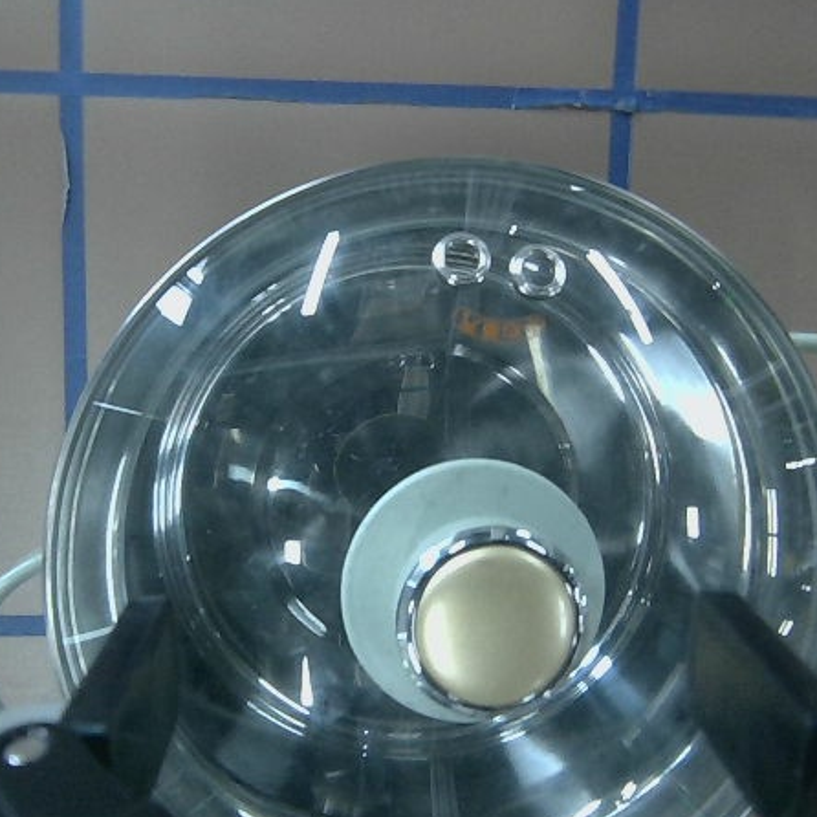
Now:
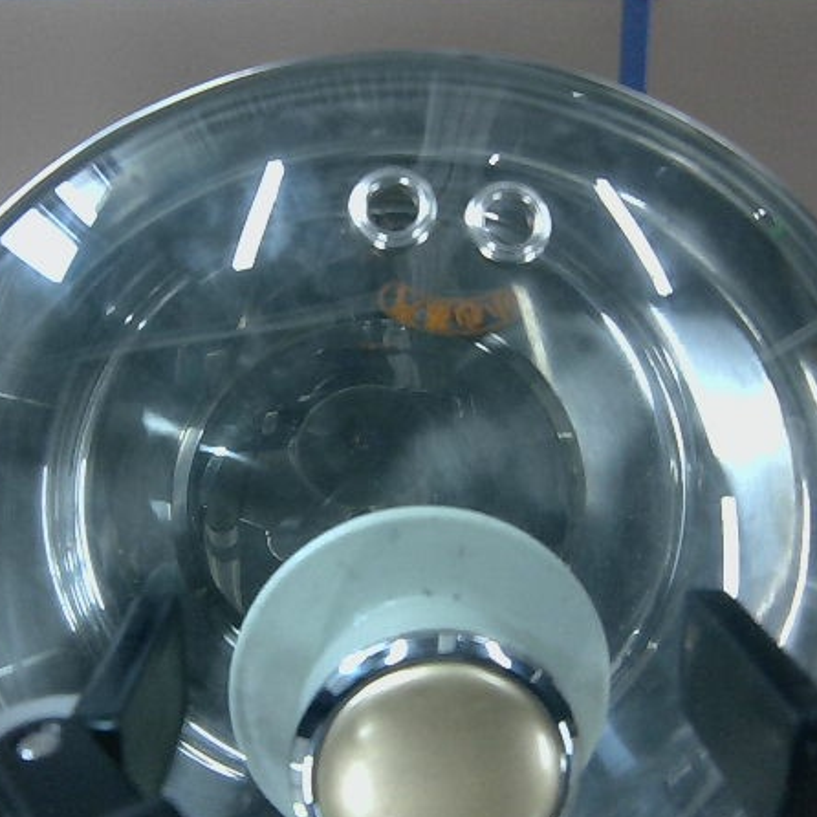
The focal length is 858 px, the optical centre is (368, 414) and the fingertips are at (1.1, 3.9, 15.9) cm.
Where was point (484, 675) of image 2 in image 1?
[522, 555]
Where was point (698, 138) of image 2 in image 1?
[667, 222]
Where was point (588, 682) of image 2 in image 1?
[593, 587]
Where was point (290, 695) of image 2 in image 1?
[386, 589]
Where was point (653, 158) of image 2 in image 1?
[634, 234]
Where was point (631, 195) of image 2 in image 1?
[616, 258]
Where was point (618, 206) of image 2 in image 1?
[605, 267]
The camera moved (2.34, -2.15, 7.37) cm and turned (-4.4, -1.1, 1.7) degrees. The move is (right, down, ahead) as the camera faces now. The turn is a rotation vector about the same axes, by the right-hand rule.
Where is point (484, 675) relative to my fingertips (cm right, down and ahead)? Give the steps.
In image 1: (522, 555)
Lens distortion: small
Corrected for the turn = (522, 555) rotated by (4.4, 1.1, -1.7) degrees = (541, 484)
Parallax in y = 484 - 675 = -191 px
Pixels from centre = 484 - 414 = 70 px
Depth = (focal length * move down - pixels from centre * move ahead) / parallax = (858 * (-2.15) - 70 * 7.37) / (-191) = (-1844.7 - 515.9) / (-191) = -2360.6 / (-191) = 12.4 cm
Right of the camera = (x - centre x) * depth / focal length = (484 - 368) * 12.4 / 858 = 1.7 cm
Down from the camera = (y - centre y) * depth / focal length = (675 - 414) * 12.4 / 858 = 3.8 cm
From the fingertips = (right, down, depth) - fingertips = (1.7, 3.8, 12.4) - (1.1, 3.9, 15.9) = (0.6, -0.1, -3.5) cm
If I closed now, would that point be between the fingertips? maybe
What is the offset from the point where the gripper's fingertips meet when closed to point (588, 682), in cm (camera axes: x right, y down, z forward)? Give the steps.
In image 1: (593, 587)
Lens distortion: small
Corrected for the turn = (593, 587) rotated by (4.4, 1.1, -1.7) degrees = (612, 513)
Parallax in y = 513 - 682 = -169 px
Pixels from centre = 513 - 414 = 99 px
Depth = (focal length * move down - pixels from centre * move ahead) / parallax = (858 * (-2.15) - 99 * 7.37) / (-169) = (-1844.7 - 729.63) / (-169) = -2574.33 / (-169) = 15.2 cm
Right of the camera = (x - centre x) * depth / focal length = (588 - 368) * 15.2 / 858 = 3.9 cm
Down from the camera = (y - centre y) * depth / focal length = (682 - 414) * 15.2 / 858 = 4.7 cm
From the fingertips = (right, down, depth) - fingertips = (3.9, 4.7, 15.2) - (1.1, 3.9, 15.9) = (2.8, 0.8, -0.7) cm
If I closed now, would that point be between the fingertips? maybe
